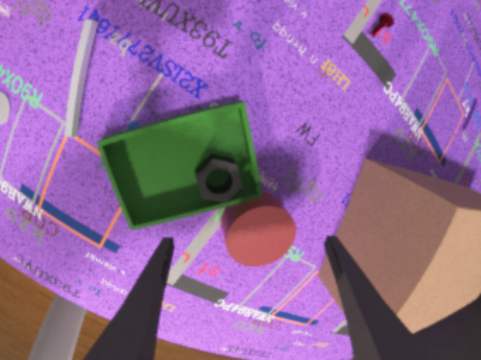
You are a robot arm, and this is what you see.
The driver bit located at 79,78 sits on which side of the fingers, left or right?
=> left
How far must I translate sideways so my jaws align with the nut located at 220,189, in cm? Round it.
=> left by 2
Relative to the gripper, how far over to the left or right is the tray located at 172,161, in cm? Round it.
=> left by 5
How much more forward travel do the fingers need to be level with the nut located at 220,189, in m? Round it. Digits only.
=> 0.04
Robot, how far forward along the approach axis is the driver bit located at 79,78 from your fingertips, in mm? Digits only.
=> 40
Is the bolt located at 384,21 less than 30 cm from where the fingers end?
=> Yes.
